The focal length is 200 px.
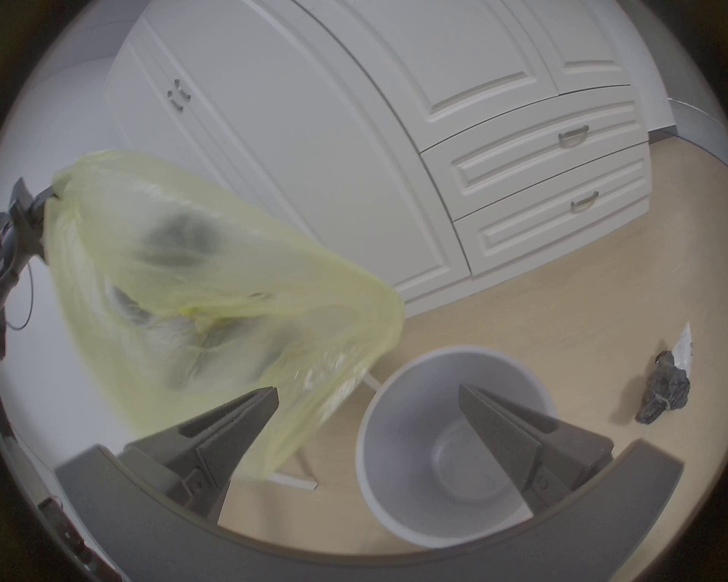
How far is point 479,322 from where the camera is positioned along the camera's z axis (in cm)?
50.6

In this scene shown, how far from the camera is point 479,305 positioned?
21.49 inches

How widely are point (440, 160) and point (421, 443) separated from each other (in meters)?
0.57

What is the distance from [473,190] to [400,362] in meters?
0.51

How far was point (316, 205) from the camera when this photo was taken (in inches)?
18.71

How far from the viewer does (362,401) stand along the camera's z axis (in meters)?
0.54

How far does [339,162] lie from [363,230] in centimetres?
18.0

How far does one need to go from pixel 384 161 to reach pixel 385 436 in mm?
521

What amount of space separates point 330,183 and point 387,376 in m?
0.55

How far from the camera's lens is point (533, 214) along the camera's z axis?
38.8 cm

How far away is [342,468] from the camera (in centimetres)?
39.9

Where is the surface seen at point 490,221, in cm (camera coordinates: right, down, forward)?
(32.2, -17.8, 42.8)

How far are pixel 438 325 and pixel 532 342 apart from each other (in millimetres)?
278

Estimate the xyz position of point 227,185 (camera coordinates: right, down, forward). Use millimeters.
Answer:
(-393, -308, 454)

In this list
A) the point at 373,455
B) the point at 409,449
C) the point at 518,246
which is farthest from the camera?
the point at 518,246

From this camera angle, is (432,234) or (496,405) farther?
(432,234)

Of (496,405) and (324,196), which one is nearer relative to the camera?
(496,405)

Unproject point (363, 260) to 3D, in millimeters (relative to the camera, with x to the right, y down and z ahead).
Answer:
(2, -92, 561)

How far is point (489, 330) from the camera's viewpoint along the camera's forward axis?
46.6 centimetres

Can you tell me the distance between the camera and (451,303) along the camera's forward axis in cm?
62.0

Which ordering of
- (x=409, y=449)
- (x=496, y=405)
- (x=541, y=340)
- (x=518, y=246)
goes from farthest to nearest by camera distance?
(x=518, y=246) > (x=541, y=340) > (x=409, y=449) > (x=496, y=405)

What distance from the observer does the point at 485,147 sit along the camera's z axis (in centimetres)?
32.4
